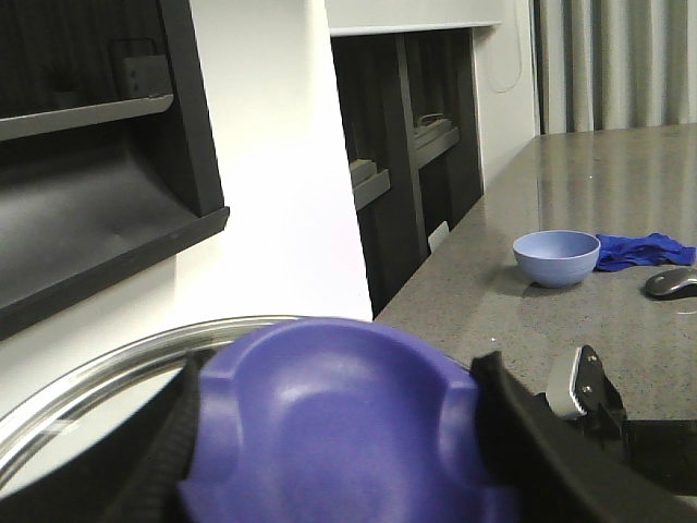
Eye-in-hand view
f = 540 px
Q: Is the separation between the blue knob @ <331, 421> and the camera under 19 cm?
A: Yes.
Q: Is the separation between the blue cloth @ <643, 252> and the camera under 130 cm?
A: Yes.
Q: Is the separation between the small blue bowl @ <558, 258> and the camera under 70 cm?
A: No.
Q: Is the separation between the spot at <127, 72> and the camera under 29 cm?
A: No.
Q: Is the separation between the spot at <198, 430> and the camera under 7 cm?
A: No.
